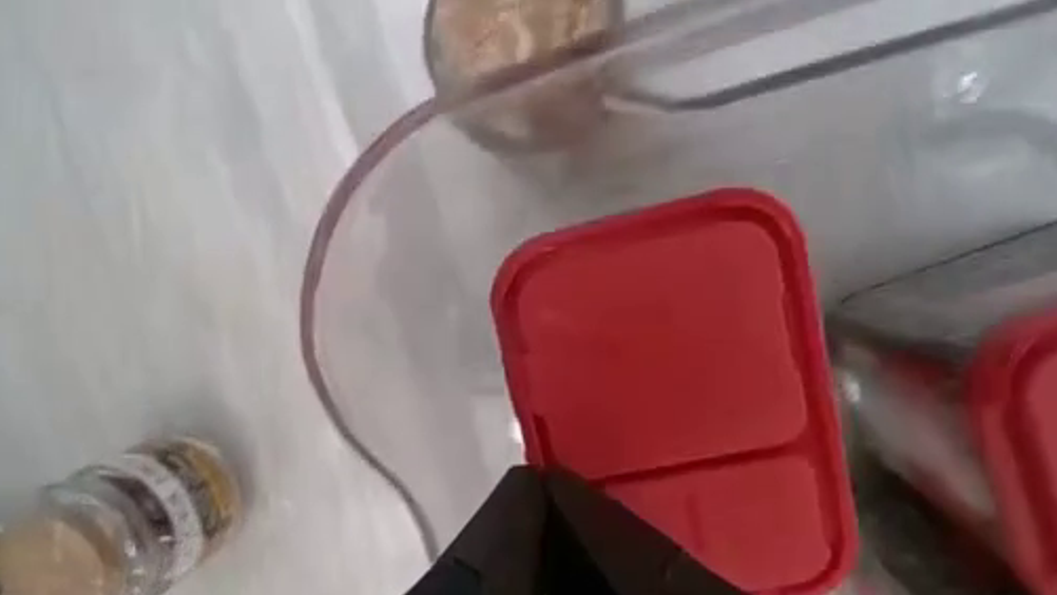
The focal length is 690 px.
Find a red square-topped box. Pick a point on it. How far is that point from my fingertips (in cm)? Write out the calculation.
Where the fingertips would meet: at (548, 494), depth ≈ 10.9 cm
Red square-topped box: at (671, 387), depth ≈ 10.4 cm
Forward = object depth − fingertip depth = 10.4 − 10.9 = -0.5 cm
Right of the fingertips ≈ 1.8 cm
Down from the fingertips ≈ -1.7 cm
Straight-line distance = √(forward² + right² + down²) = √((-0.5)² + 1.8² + (-1.7)²) = 2.5 cm
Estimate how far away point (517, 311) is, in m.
0.105
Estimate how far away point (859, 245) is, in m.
0.176
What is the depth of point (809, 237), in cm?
17.8
